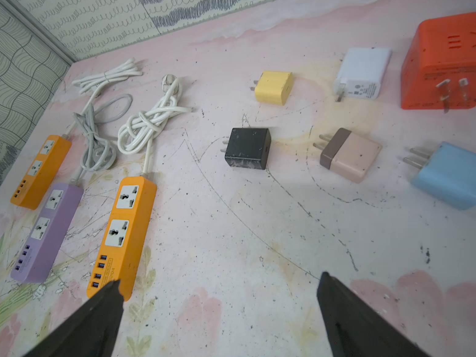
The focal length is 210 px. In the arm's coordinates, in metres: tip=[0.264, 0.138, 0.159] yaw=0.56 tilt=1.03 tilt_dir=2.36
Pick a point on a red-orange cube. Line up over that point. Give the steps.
Red-orange cube: at (457, 58)
Going straight down, the gripper lands at: (270, 297)
Offset right in the picture ~ 0.196 m
Offset up in the picture ~ 0.171 m
Picture right, in the arm's axes = (cos(yaw), sin(yaw)) = (cos(0.56), sin(0.56)) = (0.847, 0.531)
Picture up, in the arm's axes = (-sin(yaw), cos(yaw)) = (-0.531, 0.847)
Move = offset right * picture right + offset up * picture up = 0.196 * (0.847, 0.531) + 0.171 * (-0.531, 0.847) = (0.075, 0.249) m
Target = tip + move = (0.264, 0.138) + (0.075, 0.249) = (0.339, 0.387) m
Distance to move = sqrt(0.075**2 + 0.249**2) = 0.260 m
Already lined up (within 0.02 m)? 0.260 >= 0.02, so no
